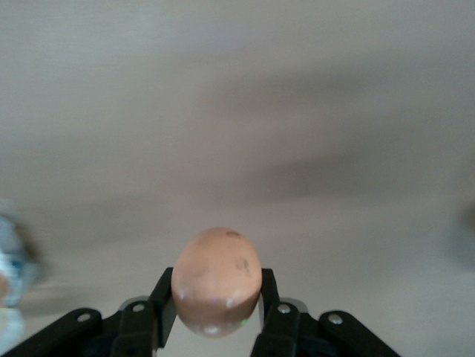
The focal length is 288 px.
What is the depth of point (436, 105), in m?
0.28
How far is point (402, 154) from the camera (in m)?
0.29
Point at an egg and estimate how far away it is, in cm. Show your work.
Position in the image: (216, 281)
Endpoints: (194, 331), (238, 234)
Span in the image = √((238 − 194)² + (331 − 234)²) = 107 px
Real span ≈ 4.9 cm
Distance from the camera = focal length × real span ÷ span in the image = 288 × 4.9 ÷ 107 = 13.2 cm
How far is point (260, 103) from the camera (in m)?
0.27
